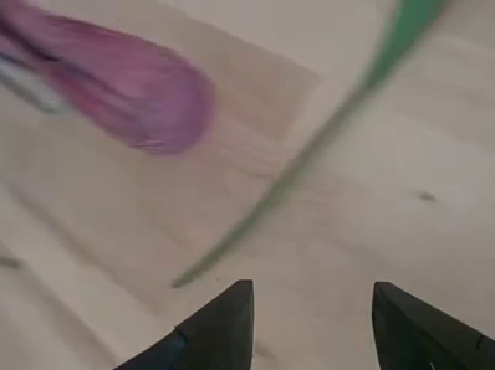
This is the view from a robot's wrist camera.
what in-plane offset gets the end effector aligned with the purple vase seen at column 127, row 87 in the wrist cam view
I need it in inches. left by 3.7, then up by 2.0
fingers to the stem seen at column 289, row 186 how far
I need it in inches. Digits only. 5.5
how far is the purple vase seen at column 127, row 87 in front of gripper along the direction its pointing
I need it in inches. Digits only. 5.5
